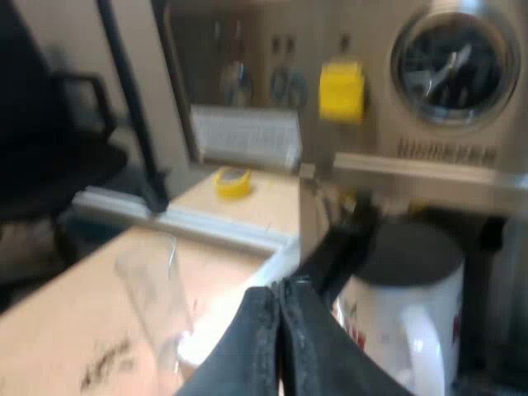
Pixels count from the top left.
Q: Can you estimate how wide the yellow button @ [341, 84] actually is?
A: 0.8 in or so.
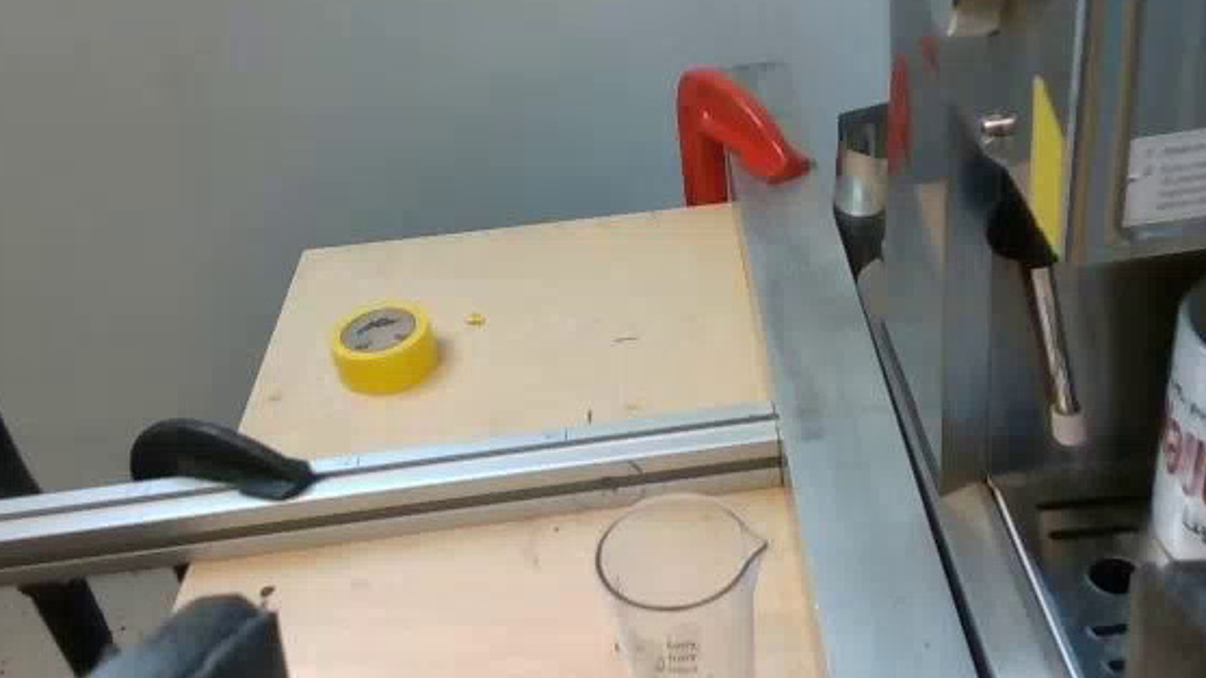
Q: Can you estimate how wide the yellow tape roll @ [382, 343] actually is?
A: 2.1 in or so.
